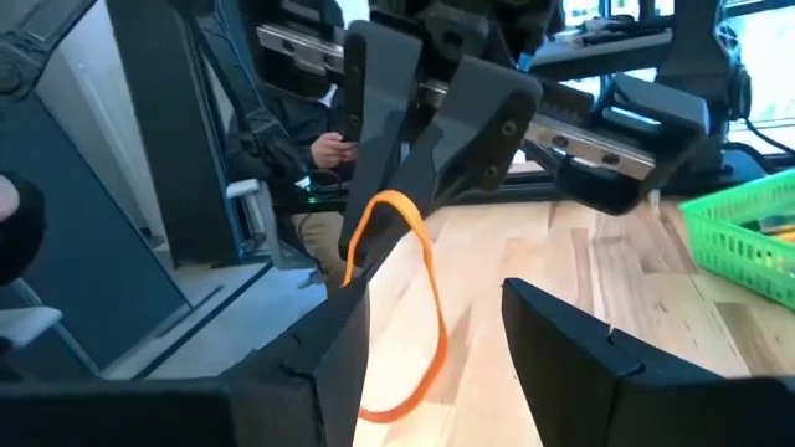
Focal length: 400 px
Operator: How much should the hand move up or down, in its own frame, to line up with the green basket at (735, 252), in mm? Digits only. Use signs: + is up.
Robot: -78
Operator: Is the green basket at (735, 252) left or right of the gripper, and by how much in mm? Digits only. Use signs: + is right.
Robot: 254
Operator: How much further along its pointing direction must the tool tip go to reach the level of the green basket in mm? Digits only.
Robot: 195
